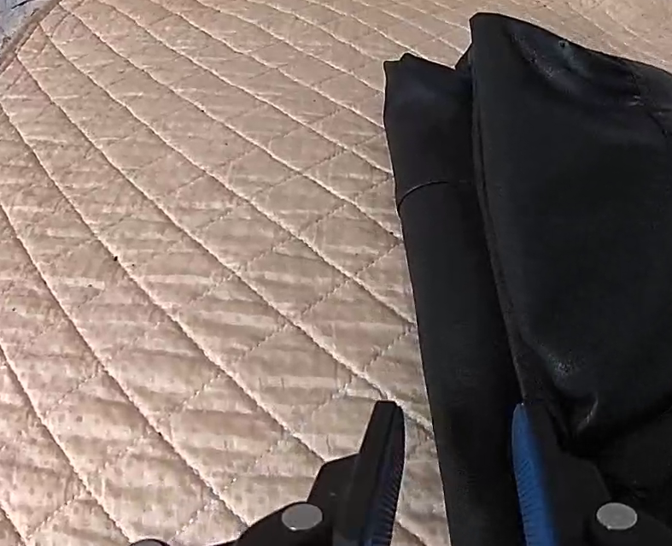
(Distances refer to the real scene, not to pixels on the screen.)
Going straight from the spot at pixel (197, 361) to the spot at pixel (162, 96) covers 18 centimeters.
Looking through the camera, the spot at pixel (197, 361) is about 17 centimeters away.
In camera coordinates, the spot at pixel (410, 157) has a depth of 21 centimeters.
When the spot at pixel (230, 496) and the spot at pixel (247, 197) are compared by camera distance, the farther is the spot at pixel (247, 197).
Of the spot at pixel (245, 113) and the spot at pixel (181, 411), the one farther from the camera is the spot at pixel (245, 113).
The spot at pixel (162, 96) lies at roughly 28 centimeters from the camera.
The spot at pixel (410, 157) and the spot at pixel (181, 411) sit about 13 centimeters from each other.
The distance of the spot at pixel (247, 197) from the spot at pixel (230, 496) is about 13 centimeters.
